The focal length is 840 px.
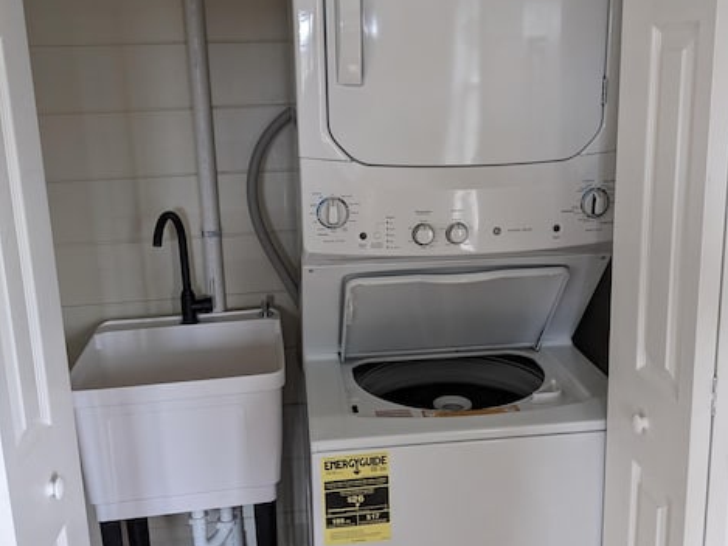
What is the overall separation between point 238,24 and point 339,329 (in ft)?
2.86

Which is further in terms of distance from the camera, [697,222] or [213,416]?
[213,416]

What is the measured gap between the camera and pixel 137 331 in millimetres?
2275

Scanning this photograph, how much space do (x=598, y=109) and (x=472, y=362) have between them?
0.71m

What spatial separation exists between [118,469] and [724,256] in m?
1.39

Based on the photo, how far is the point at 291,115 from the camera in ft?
7.28

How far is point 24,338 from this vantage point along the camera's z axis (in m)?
1.21

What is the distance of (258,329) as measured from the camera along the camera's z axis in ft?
7.57

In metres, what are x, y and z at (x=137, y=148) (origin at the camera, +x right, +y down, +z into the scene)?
(-0.61, -0.34, 2.27)

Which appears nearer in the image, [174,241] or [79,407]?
[79,407]

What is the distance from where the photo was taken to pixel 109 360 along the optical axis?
2.27 metres

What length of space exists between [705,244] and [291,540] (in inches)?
70.7

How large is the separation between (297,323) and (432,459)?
0.84 m

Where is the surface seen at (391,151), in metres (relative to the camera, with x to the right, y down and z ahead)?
(0.06, -0.24, 1.67)

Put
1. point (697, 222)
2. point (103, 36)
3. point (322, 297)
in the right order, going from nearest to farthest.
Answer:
point (697, 222) → point (322, 297) → point (103, 36)

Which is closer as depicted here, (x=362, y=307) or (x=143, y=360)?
(x=362, y=307)

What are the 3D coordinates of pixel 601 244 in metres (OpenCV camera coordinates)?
(0.52, -0.06, 1.79)

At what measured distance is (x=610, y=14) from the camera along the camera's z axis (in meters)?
1.66

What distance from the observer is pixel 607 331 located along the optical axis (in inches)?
82.8

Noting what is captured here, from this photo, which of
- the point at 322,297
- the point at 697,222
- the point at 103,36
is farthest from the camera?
the point at 103,36

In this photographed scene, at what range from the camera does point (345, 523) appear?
1670 mm

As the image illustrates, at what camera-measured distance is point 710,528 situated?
4.26 feet

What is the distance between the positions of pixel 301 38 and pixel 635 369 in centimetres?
88
